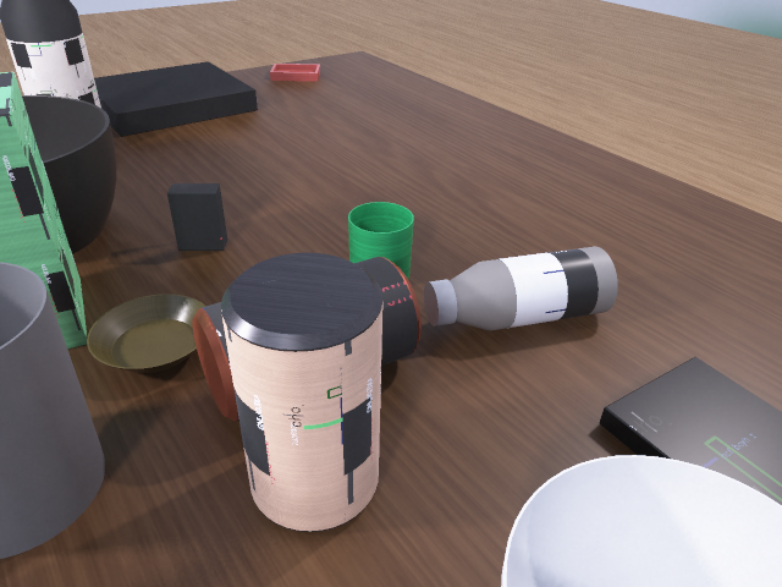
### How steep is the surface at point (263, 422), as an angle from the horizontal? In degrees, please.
90 deg

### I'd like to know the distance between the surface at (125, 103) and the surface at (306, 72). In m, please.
0.270 meters

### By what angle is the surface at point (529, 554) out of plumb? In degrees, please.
21 deg

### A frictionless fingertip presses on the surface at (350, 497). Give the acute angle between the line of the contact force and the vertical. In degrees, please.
90 deg

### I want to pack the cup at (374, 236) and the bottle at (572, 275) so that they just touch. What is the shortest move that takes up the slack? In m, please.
0.041 meters

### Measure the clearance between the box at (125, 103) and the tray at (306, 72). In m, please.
0.073 meters

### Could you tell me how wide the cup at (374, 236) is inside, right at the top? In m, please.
0.046 meters

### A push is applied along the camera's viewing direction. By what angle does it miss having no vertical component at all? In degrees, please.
35 deg

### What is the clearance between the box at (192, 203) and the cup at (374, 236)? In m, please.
0.107 meters

